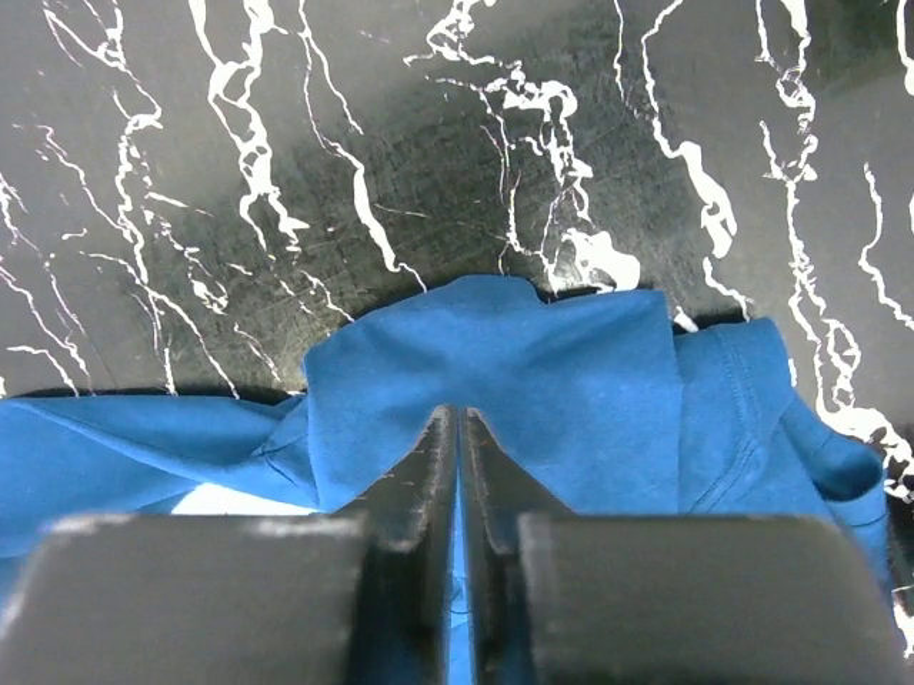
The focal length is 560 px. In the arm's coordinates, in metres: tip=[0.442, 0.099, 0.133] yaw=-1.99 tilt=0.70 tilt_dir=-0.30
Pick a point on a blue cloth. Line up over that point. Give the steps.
Blue cloth: at (633, 417)
Where the gripper would land: (480, 356)
Gap right in the picture ~ 0.064 m
Gap up in the picture ~ -0.023 m
Picture right, in the arm's axes = (cos(yaw), sin(yaw)) = (cos(-1.99), sin(-1.99)) = (-0.407, -0.913)
Picture up, in the arm's axes = (-sin(yaw), cos(yaw)) = (0.913, -0.407)
Move = gap right * picture right + gap up * picture up = 0.064 * (-0.407, -0.913) + (-0.023) * (0.913, -0.407) = (-0.047, -0.049) m
Target = tip + move = (0.442, 0.099) + (-0.047, -0.049) = (0.395, 0.050) m
Distance to move = sqrt((-0.047)**2 + (-0.049)**2) = 0.068 m
Already lined up (within 0.02 m)? 0.068 >= 0.02, so no
